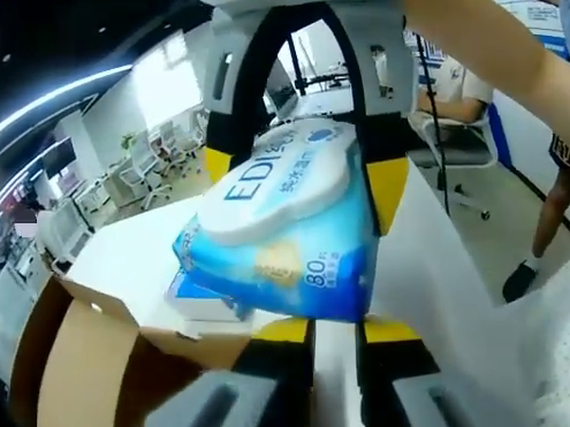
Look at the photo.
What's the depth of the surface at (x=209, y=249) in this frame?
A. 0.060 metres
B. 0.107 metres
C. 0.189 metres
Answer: B
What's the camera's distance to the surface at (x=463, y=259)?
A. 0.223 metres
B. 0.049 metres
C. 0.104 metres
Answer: A
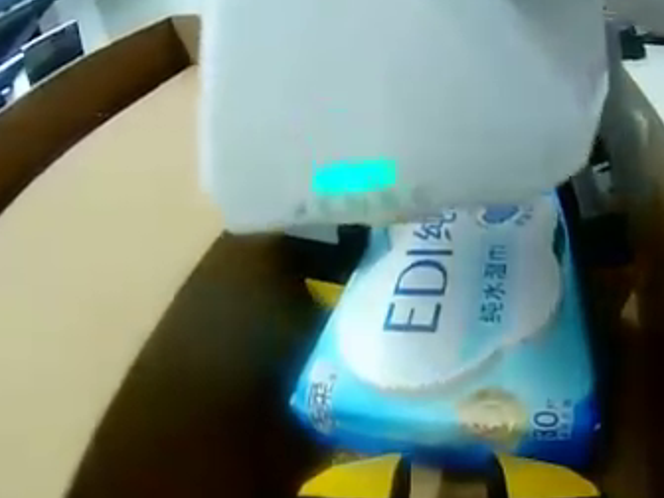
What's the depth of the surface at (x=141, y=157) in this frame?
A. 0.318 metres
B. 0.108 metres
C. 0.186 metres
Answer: C
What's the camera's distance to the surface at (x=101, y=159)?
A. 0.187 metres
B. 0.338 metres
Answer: A
